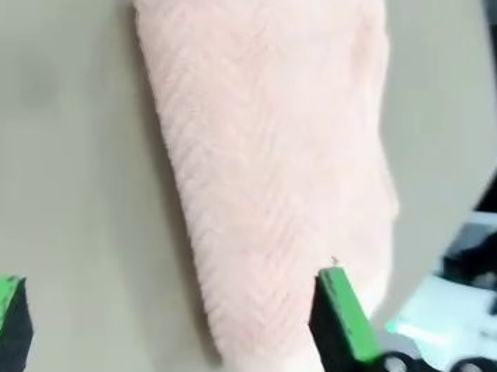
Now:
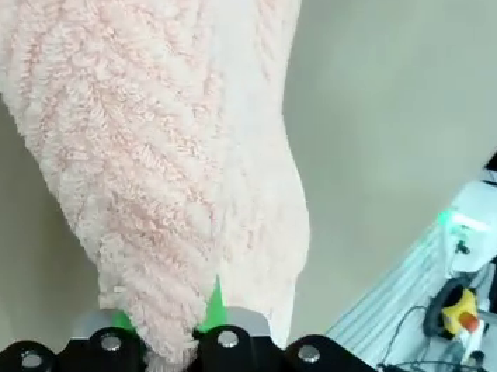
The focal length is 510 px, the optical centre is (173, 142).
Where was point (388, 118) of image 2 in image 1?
[162, 361]
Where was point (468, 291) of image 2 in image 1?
out of view
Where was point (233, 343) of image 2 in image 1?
on the gripper
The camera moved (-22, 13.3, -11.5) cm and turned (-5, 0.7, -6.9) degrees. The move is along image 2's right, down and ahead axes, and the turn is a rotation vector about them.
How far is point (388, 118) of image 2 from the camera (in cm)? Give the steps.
Same point in image 1: (162, 361)
Lens distortion: too large to triangulate
Depth by eye ≈ 43.4 cm
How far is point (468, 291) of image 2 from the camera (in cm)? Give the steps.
Same point in image 1: out of view, so can't triangulate
Depth by eye ≈ 97.1 cm
